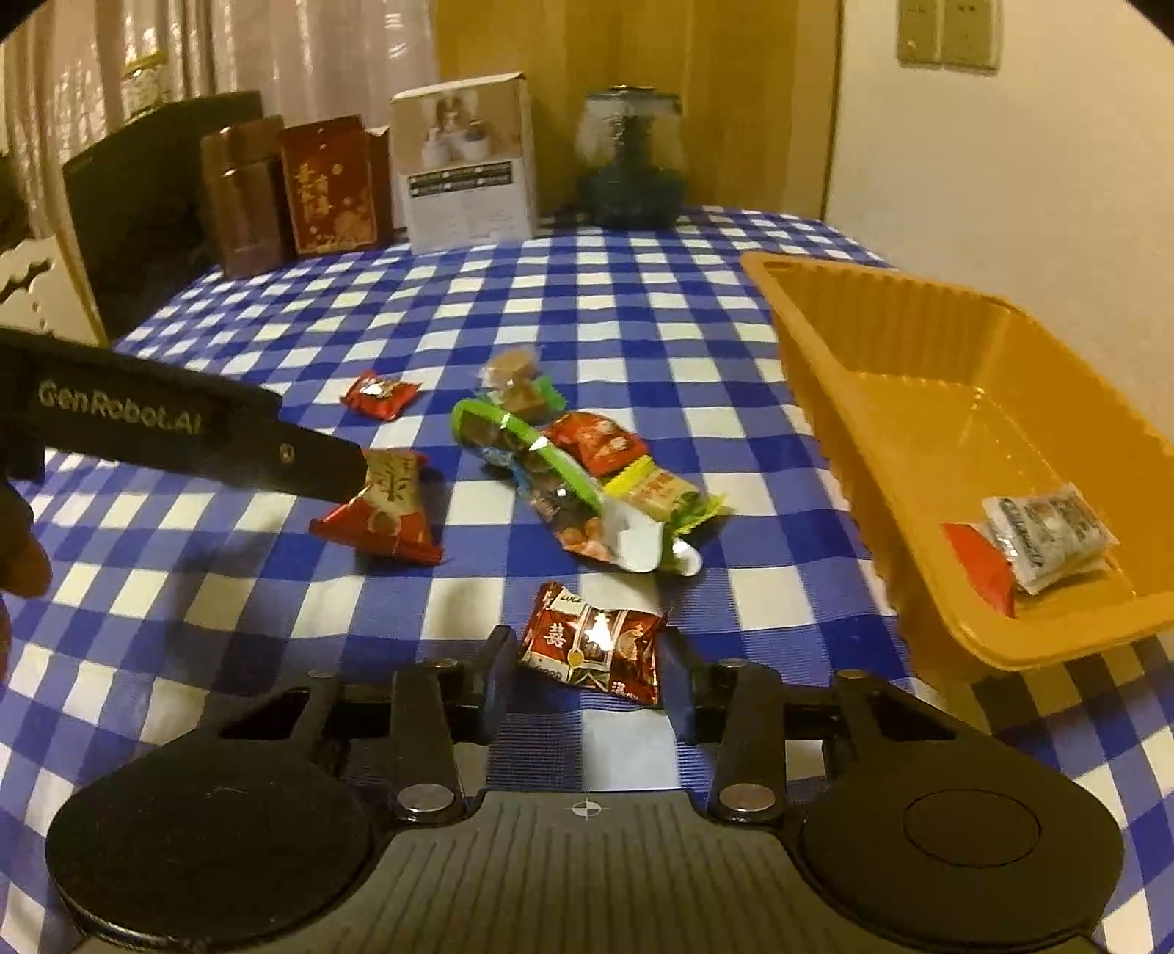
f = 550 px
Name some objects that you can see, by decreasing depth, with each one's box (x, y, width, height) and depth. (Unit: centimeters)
glass jar: [577, 86, 108, 143]; 49.0 cm
white cardboard box: [391, 73, 146, 179]; 47.1 cm
brown tin canister: [201, 116, 94, 162]; 45.6 cm
orange plastic basket: [742, 253, 432, 426]; 29.4 cm
red snack packet: [341, 371, 78, 50]; 29.0 cm
red snack packet: [544, 411, 105, 67]; 23.7 cm
yellow candy packet: [604, 456, 124, 80]; 21.7 cm
red snack packet: [310, 449, 132, 116]; 19.5 cm
red snack packet: [519, 581, 146, 124]; 14.9 cm
red snack packet: [943, 524, 72, 94]; 14.8 cm

